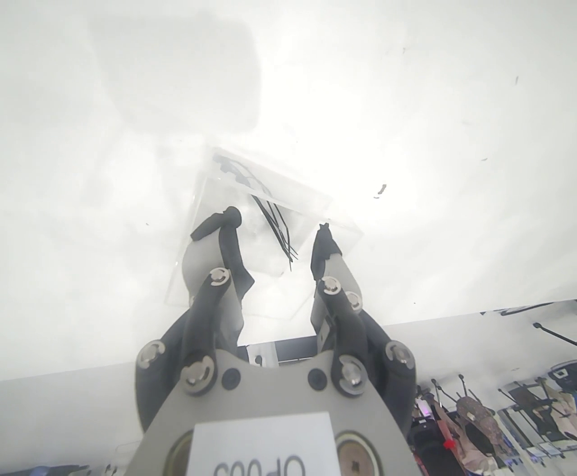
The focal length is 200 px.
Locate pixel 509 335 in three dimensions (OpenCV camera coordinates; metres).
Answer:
(2.705, 1.152, 2.341)

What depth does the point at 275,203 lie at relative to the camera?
0.474 ft

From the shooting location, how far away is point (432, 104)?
0.121 metres

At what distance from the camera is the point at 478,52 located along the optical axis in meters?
0.108

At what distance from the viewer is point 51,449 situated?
7.800 ft

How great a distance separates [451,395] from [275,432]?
4.905 metres

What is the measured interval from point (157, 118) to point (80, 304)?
17.7 centimetres

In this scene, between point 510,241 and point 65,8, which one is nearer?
point 65,8

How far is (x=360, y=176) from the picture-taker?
0.142 meters

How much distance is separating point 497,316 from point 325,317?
2.964 m

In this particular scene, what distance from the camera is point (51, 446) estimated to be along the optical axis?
7.601ft

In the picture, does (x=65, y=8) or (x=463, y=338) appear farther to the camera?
(x=463, y=338)

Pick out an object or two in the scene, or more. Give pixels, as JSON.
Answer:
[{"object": "clear plastic box", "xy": [291, 186]}]

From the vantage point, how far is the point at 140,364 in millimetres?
66

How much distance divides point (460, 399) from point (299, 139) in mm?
4407

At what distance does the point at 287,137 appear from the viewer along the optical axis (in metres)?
0.120

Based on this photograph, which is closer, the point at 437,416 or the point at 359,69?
the point at 359,69

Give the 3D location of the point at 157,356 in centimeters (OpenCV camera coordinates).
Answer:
(-4.1, 4.1, 6.8)
